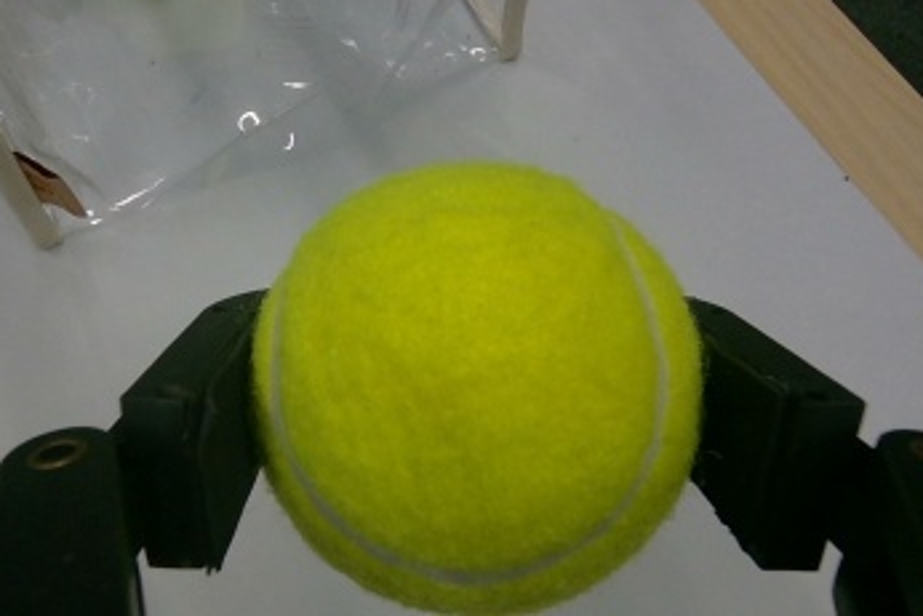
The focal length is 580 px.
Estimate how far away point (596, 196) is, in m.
0.269
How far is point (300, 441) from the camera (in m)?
0.075
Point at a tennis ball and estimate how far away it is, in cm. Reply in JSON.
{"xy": [478, 353], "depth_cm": 6.9}
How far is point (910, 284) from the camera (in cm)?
26.1
